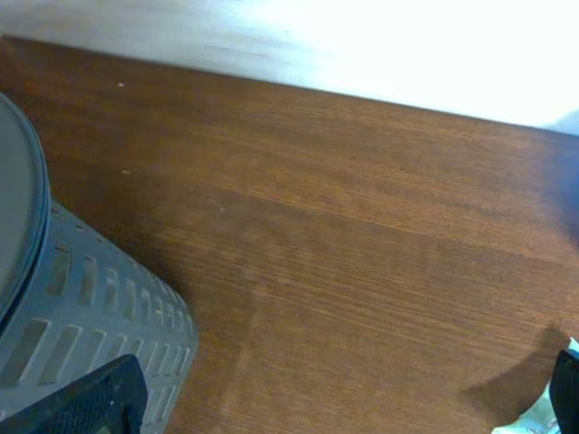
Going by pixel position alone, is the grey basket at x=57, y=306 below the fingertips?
no
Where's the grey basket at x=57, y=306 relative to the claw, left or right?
left
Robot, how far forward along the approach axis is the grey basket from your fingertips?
roughly 8.1 cm
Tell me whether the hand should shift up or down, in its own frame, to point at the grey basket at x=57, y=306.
down
